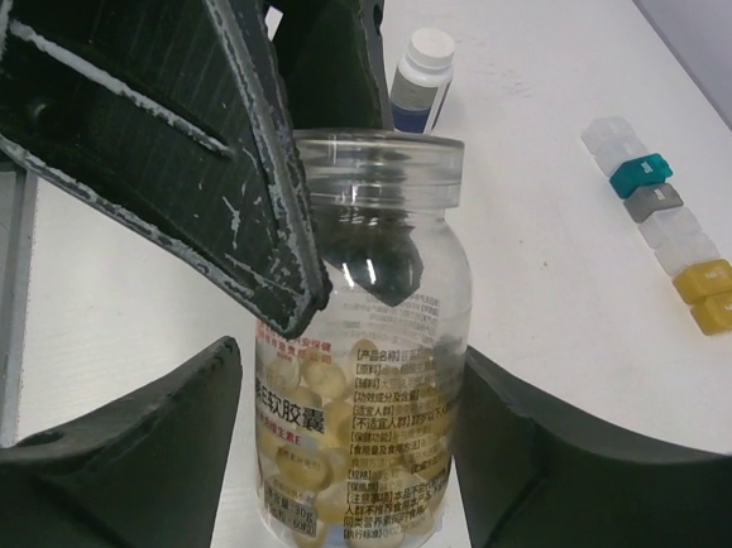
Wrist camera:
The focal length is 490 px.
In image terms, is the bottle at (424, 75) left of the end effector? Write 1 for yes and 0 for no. 0
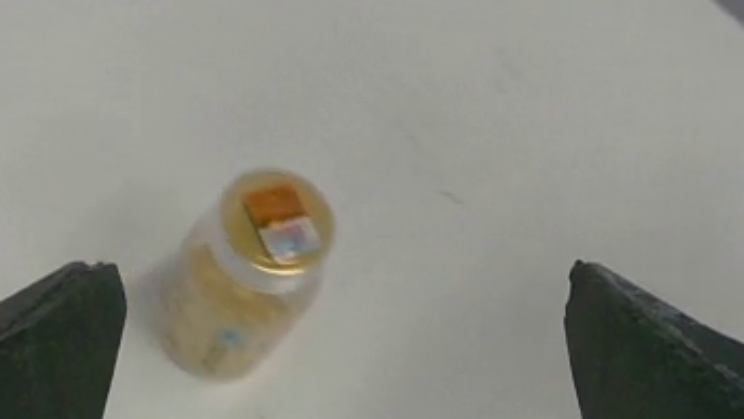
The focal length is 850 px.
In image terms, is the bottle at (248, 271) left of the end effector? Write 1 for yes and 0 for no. 1
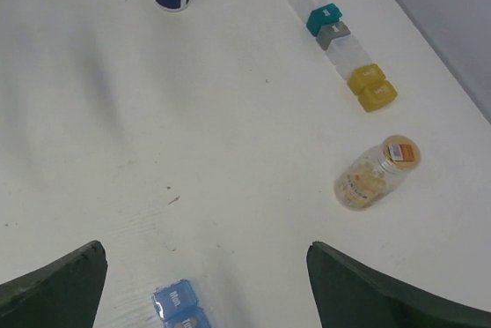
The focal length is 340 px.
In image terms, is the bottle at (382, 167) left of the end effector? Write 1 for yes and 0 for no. 0
